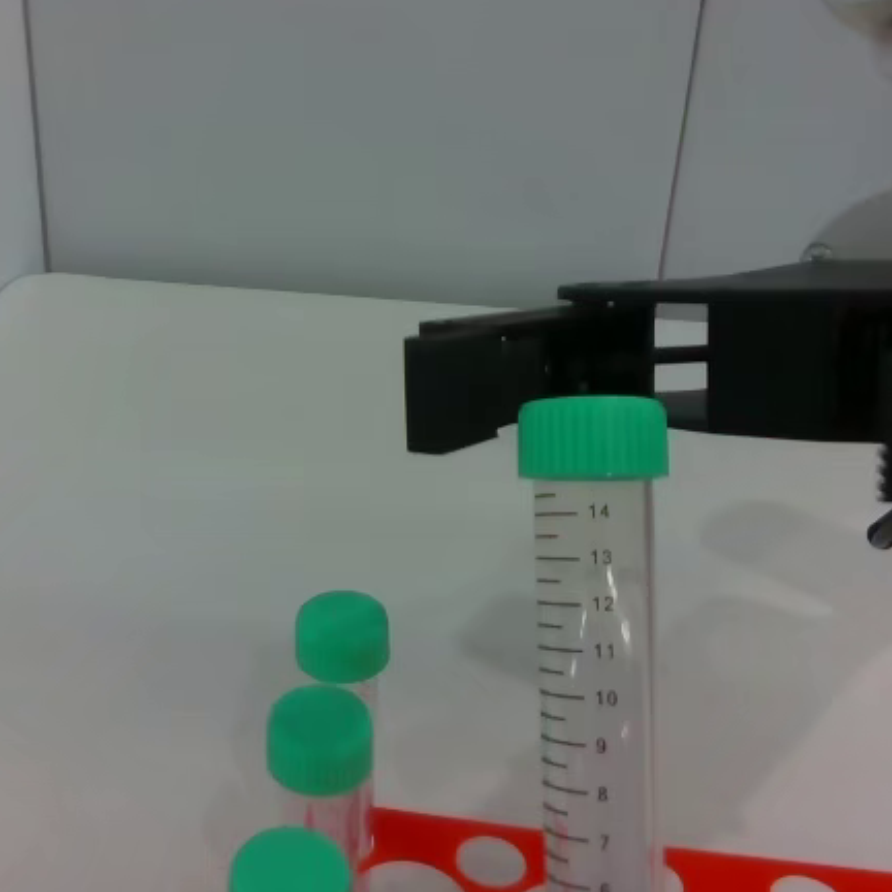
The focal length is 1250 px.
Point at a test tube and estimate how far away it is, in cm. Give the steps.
Pixel: (288, 862)
Opposite edges: (232, 865), (347, 865)
Span in pixels = 347 − 232 = 115 px
Physical span ≈ 1.9 cm
Distance = focal length × physical span / span in pixels = 1250 × 1.9 / 115 = 20.7 cm
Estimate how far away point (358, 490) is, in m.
0.56
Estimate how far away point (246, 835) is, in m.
0.38
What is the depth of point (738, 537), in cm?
53.1
